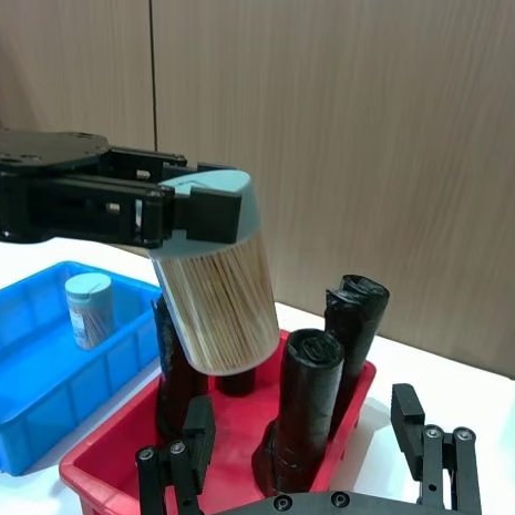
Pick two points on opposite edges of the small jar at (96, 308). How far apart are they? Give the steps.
Actual size ≈ 4.6 cm
Endpoints: (70, 313), (112, 306)
Size in the image = √((112 - 70)² + (313 - 306)²) = 43 px
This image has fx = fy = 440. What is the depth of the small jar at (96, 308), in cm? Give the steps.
Distance = focal length · actual size / size in the image = 440 · 4.6 / 43 = 47.1 cm
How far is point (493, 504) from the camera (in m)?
0.391
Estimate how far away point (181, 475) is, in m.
0.128
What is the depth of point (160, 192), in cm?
13.5
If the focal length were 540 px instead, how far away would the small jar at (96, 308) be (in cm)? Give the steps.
Distance = focal length · actual size / size in the image = 540 · 4.6 / 43 = 57.8 cm
